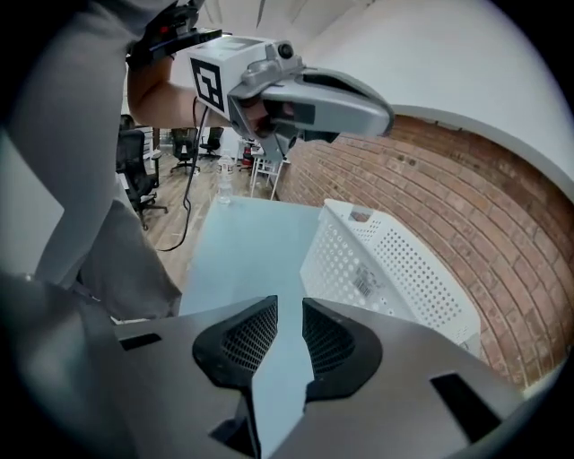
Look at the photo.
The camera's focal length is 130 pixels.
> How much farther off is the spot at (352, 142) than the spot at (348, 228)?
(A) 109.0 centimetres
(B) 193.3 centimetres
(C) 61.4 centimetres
(C)
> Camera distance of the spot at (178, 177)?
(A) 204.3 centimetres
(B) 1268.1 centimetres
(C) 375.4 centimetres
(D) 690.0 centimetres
(A)
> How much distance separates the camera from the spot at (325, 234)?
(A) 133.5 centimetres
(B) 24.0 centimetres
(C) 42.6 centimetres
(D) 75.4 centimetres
(B)
